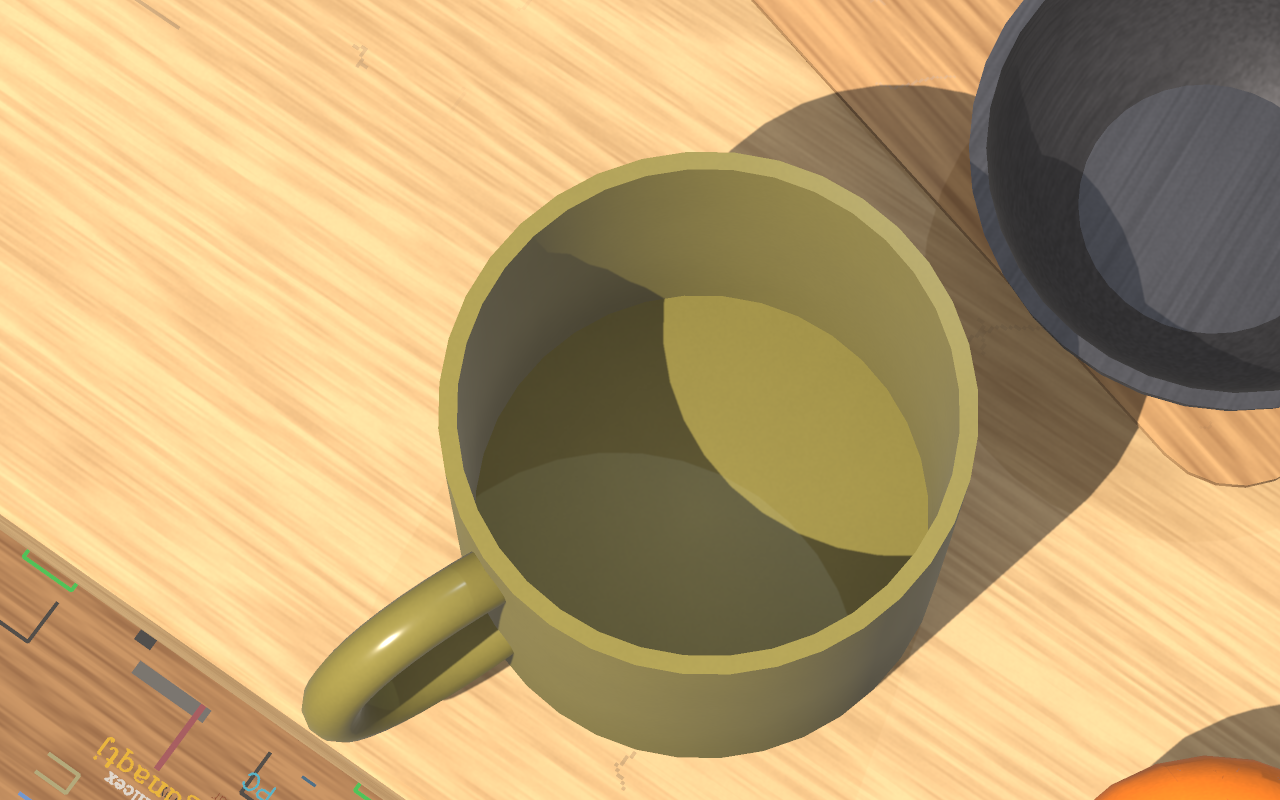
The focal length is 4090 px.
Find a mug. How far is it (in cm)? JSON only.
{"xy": [684, 465], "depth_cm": 72.9}
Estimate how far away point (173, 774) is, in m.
1.64
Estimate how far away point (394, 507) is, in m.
0.73
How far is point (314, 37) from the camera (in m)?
0.75
